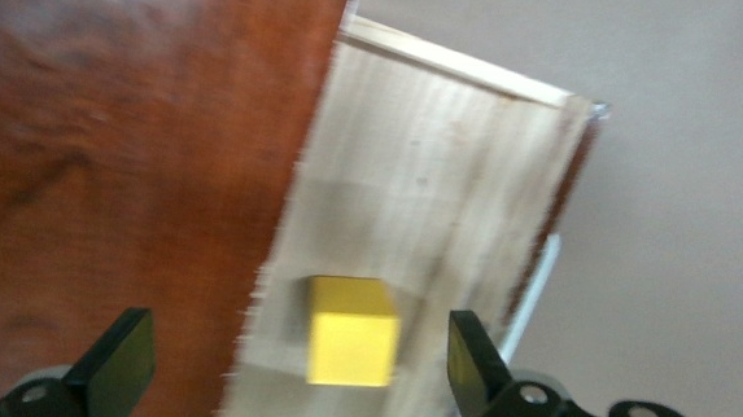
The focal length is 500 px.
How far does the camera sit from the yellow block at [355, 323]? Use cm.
29.7
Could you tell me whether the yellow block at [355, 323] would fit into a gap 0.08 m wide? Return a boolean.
True
